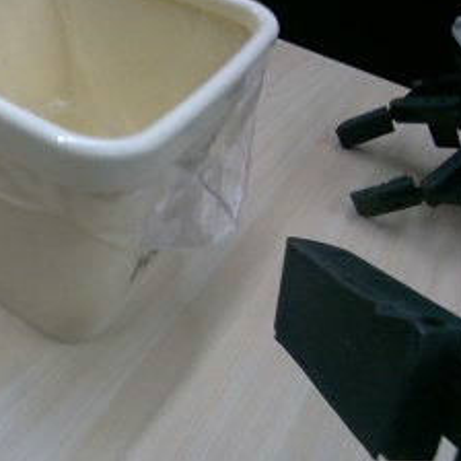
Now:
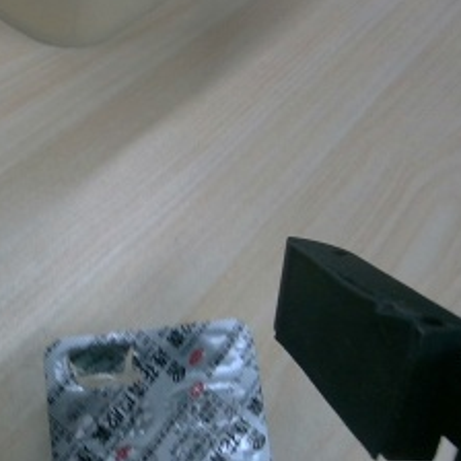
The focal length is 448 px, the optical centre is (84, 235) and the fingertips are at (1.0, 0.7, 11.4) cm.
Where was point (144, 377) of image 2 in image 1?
out of view
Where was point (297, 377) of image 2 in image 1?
out of view
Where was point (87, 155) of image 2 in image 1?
[104, 460]
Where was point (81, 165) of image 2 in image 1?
out of view
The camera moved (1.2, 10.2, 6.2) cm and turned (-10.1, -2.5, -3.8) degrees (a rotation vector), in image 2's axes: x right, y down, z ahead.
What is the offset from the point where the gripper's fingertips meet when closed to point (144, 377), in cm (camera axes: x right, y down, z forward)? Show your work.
Same point in image 1: out of view, so can't triangulate
Depth ≈ 11.5 cm
Right of the camera = (x − centre x) × depth ÷ focal length = (144 − 84) × 11.5 ÷ 448 = 1.5 cm
Down from the camera = (y − centre y) × depth ÷ focal length = (377 − 235) × 11.5 ÷ 448 = 3.6 cm
Offset = (right, down, depth) − fingertips = (1.5, 3.6, 11.5) − (1.0, 0.7, 11.4) = (0.5, 2.9, 0.1) cm
Between the fingers? no
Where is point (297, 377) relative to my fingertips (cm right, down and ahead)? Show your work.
Same point in image 1: out of view, so can't triangulate
Depth ≈ 13.6 cm
Right of the camera = (x − centre x) × depth ÷ focal length = (297 − 84) × 13.6 ÷ 448 = 6.5 cm
Down from the camera = (y − centre y) × depth ÷ focal length = (377 − 235) × 13.6 ÷ 448 = 4.3 cm
Offset = (right, down, depth) − fingertips = (6.5, 4.3, 13.6) − (1.0, 0.7, 11.4) = (5.5, 3.6, 2.2) cm
Between the fingers? no
